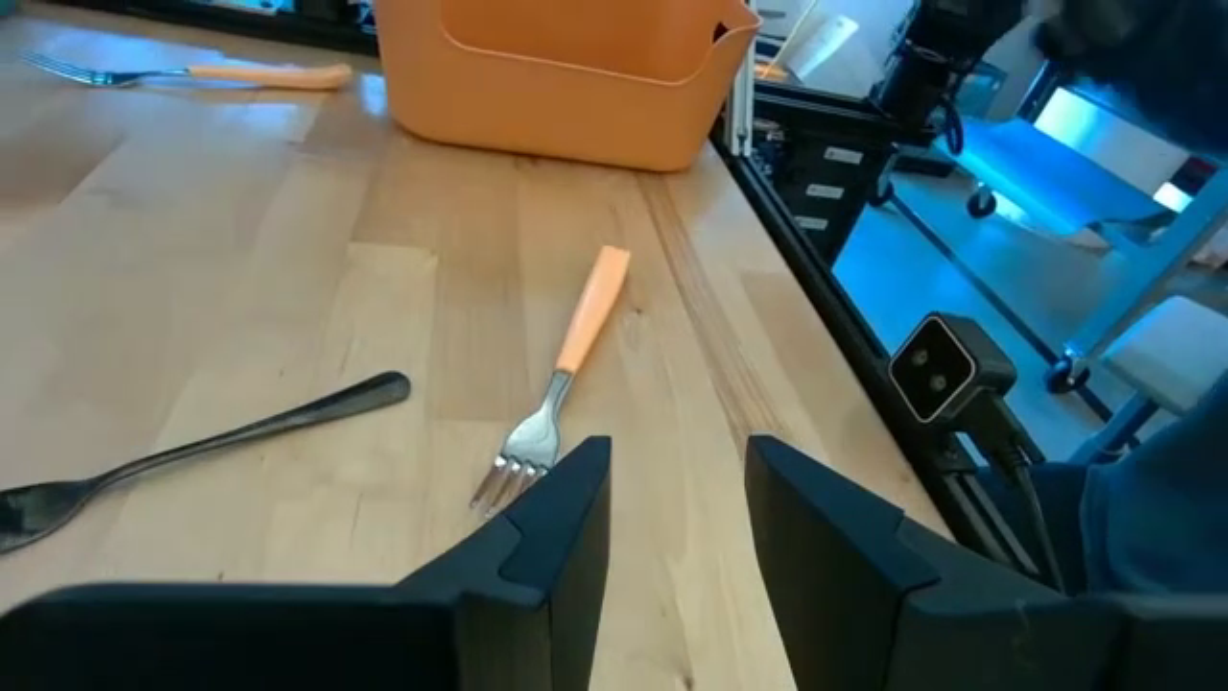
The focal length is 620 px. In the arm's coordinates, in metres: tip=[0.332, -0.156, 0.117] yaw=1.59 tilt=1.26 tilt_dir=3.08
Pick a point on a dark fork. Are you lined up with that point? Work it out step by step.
Dark fork: pixel (41, 507)
Spot straight below the gripper: below the image
Offset right in the image ≈ -0.172 m
Offset up in the image ≈ 0.051 m
Image right, in the arm's axes = (cos(yaw), sin(yaw)) = (cos(1.59), sin(1.59)) = (-0.019, 1.000)
Image up, in the arm's axes = (-sin(yaw), cos(yaw)) = (-1.000, -0.019)
Move = offset right × image right + offset up × image up = -0.172 × (-0.019, 1.000) + 0.051 × (-1.000, -0.019) = (-0.048, -0.173) m
New position = tip + move = (0.332, -0.156) + (-0.048, -0.173) = (0.284, -0.329) m
Length of the move = √((-0.048)² + (-0.173)²) = 0.180 m
Lined up (within 0.02 m)? 0.180 ≥ 0.02, so no
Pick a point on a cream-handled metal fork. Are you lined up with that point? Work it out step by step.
Cream-handled metal fork: pixel (526, 459)
Spot straight below the gripper: below the image
Offset right in the image ≈ -0.021 m
Offset up in the image ≈ 0.098 m
Image right, in the arm's axes = (cos(yaw), sin(yaw)) = (cos(1.59), sin(1.59)) = (-0.019, 1.000)
Image up, in the arm's axes = (-sin(yaw), cos(yaw)) = (-1.000, -0.019)
Move = offset right × image right + offset up × image up = -0.021 × (-0.019, 1.000) + 0.098 × (-1.000, -0.019) = (-0.098, -0.023) m
New position = tip + move = (0.332, -0.156) + (-0.098, -0.023) = (0.234, -0.179) m
Length of the move = √((-0.098)² + (-0.023)²) = 0.101 m
Lined up (within 0.02 m)? 0.101 ≥ 0.02, so no
